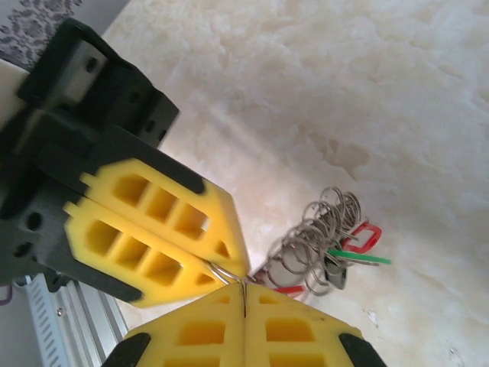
Left or right of the gripper: the red key at (366, 235)?
Answer: Right.
How much farther forward along the approach axis is the red key at (366, 235) than the fingertips?
Answer: Approximately 125 millimetres.
